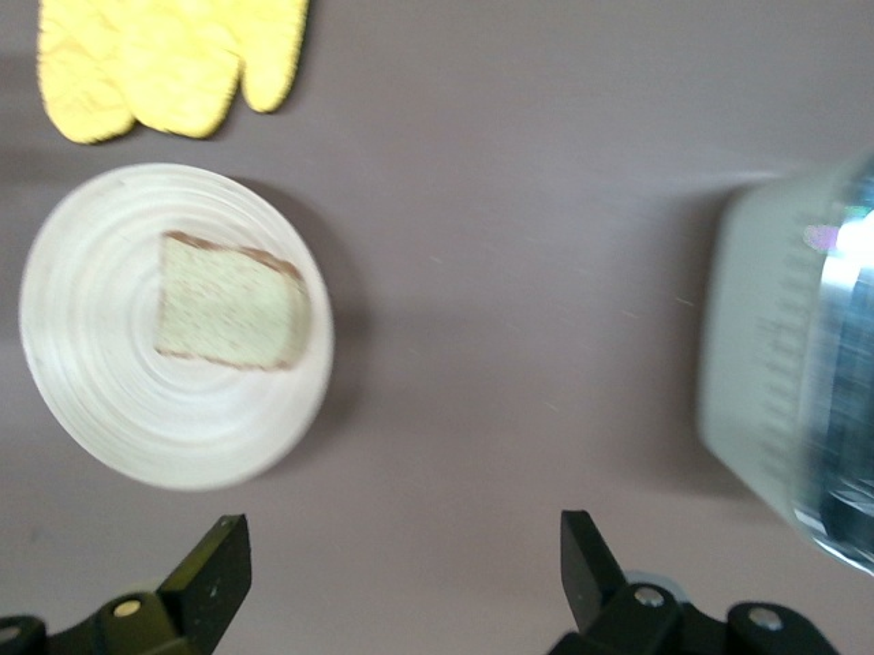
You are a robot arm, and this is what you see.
TCP to the bread near (235, 303), side/vertical/depth components?

Move 6.7 inches to the left, 1.8 inches up and 12.6 inches forward.

Which way is the plate near (178, 423) from the fingertips, left or right, and how far?

Roughly 9.7 inches to the left.

